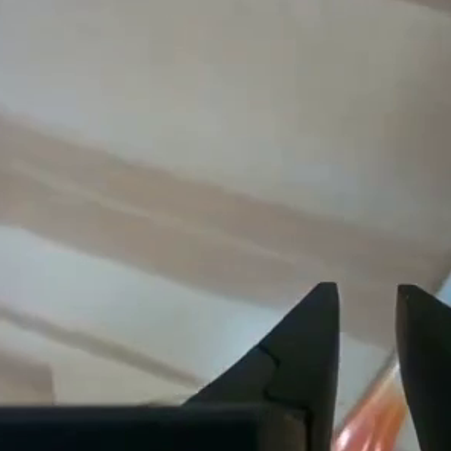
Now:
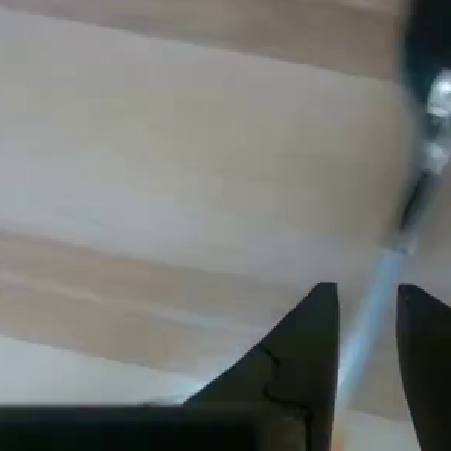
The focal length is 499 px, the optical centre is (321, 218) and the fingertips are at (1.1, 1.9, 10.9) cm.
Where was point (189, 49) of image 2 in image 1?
out of view
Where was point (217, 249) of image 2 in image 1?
[314, 192]
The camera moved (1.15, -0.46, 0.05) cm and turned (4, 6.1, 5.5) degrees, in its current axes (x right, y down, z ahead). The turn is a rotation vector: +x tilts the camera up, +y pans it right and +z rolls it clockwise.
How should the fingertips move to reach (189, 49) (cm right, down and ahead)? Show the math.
Same point in image 1: out of view, so can't triangulate
Estimated depth ≈ 10.5 cm
Right of the camera = (x - centre x) · depth / focal length = (189 - 321) · 10.5 / 499 = -2.8 cm
Down from the camera = (y - centre y) · depth / focal length = (49 - 218) · 10.5 / 499 = -3.6 cm
From the fingertips = (right, down, depth) - fingertips = (-2.8, -3.6, 10.5) - (1.1, 1.9, 10.9) = (-3.9, -5.5, -0.4) cm
Between the fingers? no
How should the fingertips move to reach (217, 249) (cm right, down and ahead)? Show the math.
Same point in image 1: (314, 192)
Lens distortion: small
Without the rotation = (314, 192) rotated by (-4, -6.1, -5.5) degrees = (260, 230)
Disparity in x = 260 - 217 = 43 px
Pixels from centre = 260 - 321 = -61 px
Depth = (focal length · move right - pixels from centre · move ahead) / disparity = (499 · 1.15 - (-61) · 0.05) / 43 = (573.85 - (-3.05)) / 43 = 576.9 / 43 = 13.4 cm
Right of the camera = (x - centre x) · depth / focal length = (217 - 321) · 13.4 / 499 = -2.8 cm
Down from the camera = (y - centre y) · depth / focal length = (249 - 218) · 13.4 / 499 = 0.8 cm
From the fingertips = (right, down, depth) - fingertips = (-2.8, 0.8, 13.4) - (1.1, 1.9, 10.9) = (-3.9, -1.1, 2.5) cm
Between the fingers? no
